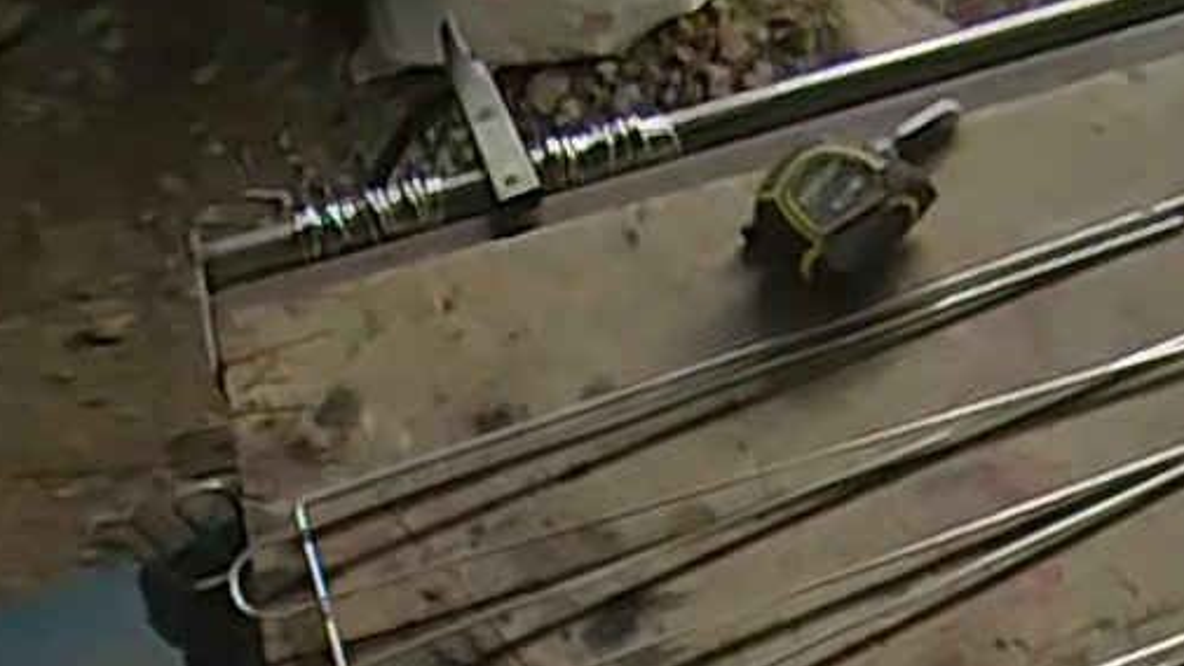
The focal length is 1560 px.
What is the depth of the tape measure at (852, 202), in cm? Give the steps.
Edge pixels: (747, 259), (960, 106)
True size ≈ 13.0 cm
Size in the image = √((960 − 747)² + (259 − 106)²) = 262 px
Depth = focal length × true size ÷ size in the image = 1560 × 13.0 ÷ 262 = 77.4 cm
